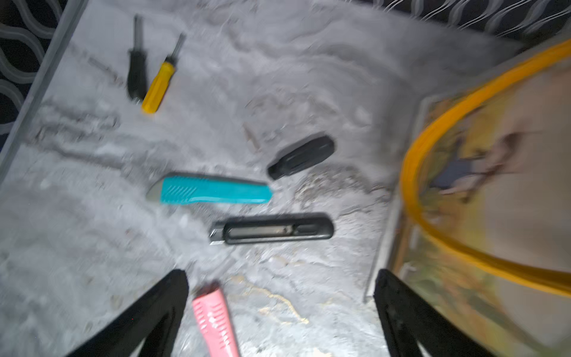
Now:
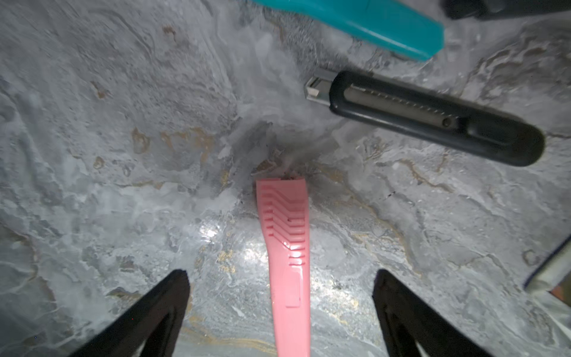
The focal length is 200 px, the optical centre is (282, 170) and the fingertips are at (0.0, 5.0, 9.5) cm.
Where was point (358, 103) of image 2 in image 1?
[238, 235]
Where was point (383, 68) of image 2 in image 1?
[249, 211]
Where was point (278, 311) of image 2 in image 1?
out of view
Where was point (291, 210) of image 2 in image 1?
[215, 311]
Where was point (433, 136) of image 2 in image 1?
[283, 238]
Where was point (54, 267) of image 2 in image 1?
out of view
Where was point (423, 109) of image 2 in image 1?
[271, 227]
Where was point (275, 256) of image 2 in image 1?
[211, 346]
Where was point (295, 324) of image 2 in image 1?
out of view
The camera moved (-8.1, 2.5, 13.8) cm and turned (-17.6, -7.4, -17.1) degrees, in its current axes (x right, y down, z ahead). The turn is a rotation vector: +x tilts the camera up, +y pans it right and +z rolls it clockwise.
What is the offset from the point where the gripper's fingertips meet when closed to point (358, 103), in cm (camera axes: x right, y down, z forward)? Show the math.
In image 1: (238, 235)
Lens distortion: small
With the camera's turn undone = (238, 235) rotated by (17.6, 7.4, 17.1) degrees = (258, 161)
Disparity in x = 258 - 358 = -100 px
Pixels from centre = 258 - 282 = -24 px
Depth = (focal length * move right - pixels from centre * move ahead) / disparity = (200 * (-8.1) - (-24) * 13.8) / (-100) = (-1620 - (-331.2)) / (-100) = -1288.8 / (-100) = 12.9 cm
Right of the camera ≈ 4.9 cm
Down from the camera ≈ -4.1 cm
Offset = (right, down, depth) - fingertips = (4.9, -4.1, 12.9) - (0.0, 5.0, 9.5) = (4.9, -9.1, 3.4) cm
Between the fingers? no
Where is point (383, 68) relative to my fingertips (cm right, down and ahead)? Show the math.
In image 1: (249, 211)
Lens distortion: small
With the camera's turn undone = (249, 211) rotated by (17.6, 7.4, 17.1) degrees = (274, 142)
Disparity in x = 274 - 383 = -109 px
Pixels from centre = 274 - 282 = -8 px
Depth = (focal length * move right - pixels from centre * move ahead) / disparity = (200 * (-8.1) - (-8) * 13.8) / (-109) = (-1620 - (-110.4)) / (-109) = -1509.6 / (-109) = 13.8 cm
Right of the camera ≈ 7.0 cm
Down from the camera ≈ -6.7 cm
Offset = (right, down, depth) - fingertips = (7.0, -6.7, 13.8) - (0.0, 5.0, 9.5) = (7.0, -11.7, 4.3) cm
Between the fingers? no
